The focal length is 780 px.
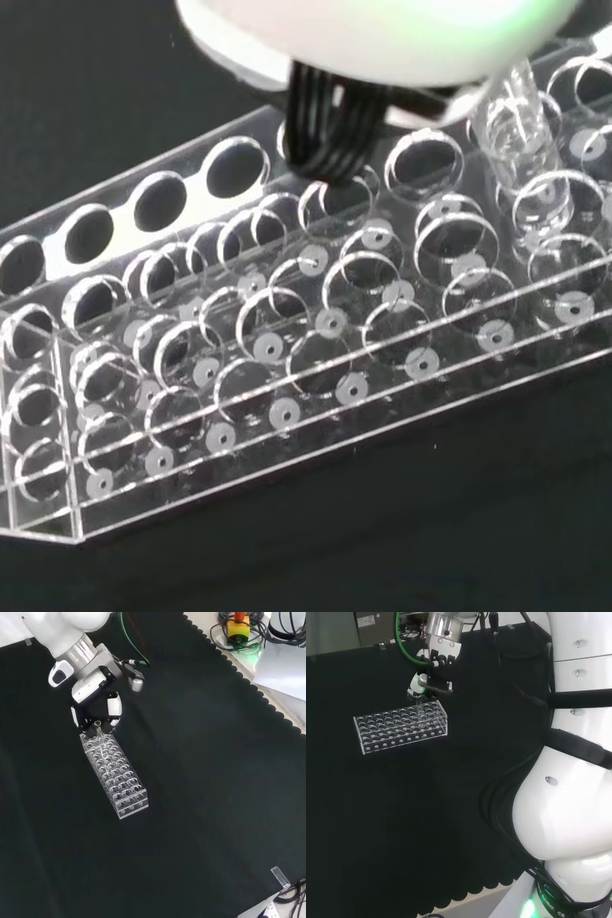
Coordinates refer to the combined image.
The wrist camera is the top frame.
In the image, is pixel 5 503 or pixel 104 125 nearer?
pixel 5 503

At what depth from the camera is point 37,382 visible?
0.260 m

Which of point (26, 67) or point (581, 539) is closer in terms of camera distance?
point (581, 539)

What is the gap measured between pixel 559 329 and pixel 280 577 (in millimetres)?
113

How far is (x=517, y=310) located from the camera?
23.4 centimetres

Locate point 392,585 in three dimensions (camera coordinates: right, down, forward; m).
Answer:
(0.025, 0.082, 0.229)

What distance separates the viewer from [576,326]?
0.228 metres

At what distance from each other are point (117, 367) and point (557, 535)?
0.151 metres

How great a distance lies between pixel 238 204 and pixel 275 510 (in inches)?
3.87

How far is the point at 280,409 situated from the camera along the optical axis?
0.252 m

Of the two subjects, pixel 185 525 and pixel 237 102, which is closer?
pixel 185 525

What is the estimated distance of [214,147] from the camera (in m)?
0.215

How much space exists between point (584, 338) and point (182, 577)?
147 millimetres

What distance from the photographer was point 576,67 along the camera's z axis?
0.719ft

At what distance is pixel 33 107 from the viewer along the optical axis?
13.92 inches

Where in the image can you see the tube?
[516, 133]

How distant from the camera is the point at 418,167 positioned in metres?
0.267

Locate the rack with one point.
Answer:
(264, 370)

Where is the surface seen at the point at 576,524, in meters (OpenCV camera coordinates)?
(0.074, 0.061, 0.218)
